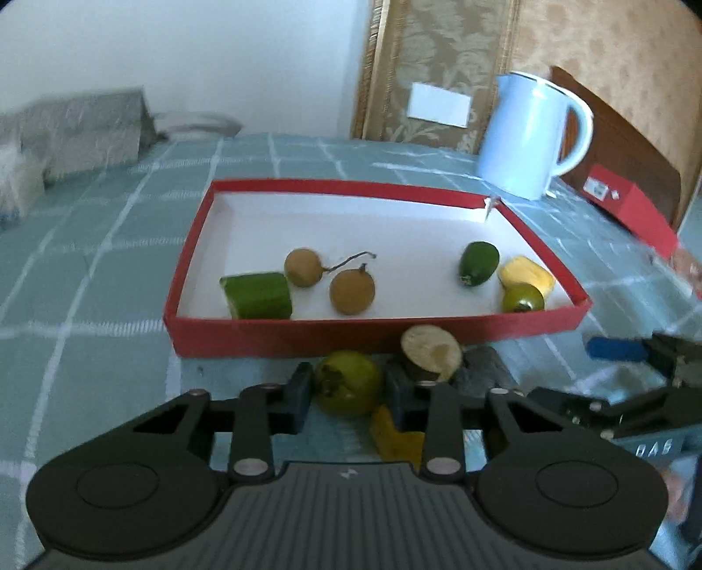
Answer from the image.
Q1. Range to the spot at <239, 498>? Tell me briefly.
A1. Roughly 5.0 centimeters from the viewpoint.

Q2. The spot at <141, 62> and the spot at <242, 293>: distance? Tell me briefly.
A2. I'd say 72.8 centimeters.

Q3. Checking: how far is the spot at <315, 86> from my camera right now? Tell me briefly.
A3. The depth is 66.9 centimeters.

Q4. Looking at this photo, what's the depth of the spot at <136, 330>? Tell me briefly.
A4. The camera is 17.8 centimeters from the spot at <136, 330>.

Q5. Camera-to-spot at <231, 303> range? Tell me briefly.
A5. Roughly 17.1 centimeters from the viewpoint.

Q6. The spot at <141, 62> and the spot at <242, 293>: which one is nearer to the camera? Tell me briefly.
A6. Pretty sure it's the spot at <242, 293>.

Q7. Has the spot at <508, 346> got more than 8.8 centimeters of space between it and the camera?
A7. yes

